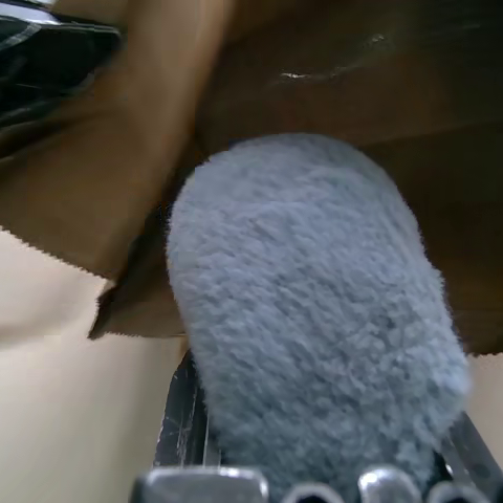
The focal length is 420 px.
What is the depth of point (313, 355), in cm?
5.5
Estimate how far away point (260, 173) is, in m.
0.07
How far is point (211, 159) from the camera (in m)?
0.07
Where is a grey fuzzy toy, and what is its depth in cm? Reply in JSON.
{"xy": [330, 358], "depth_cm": 5.5}
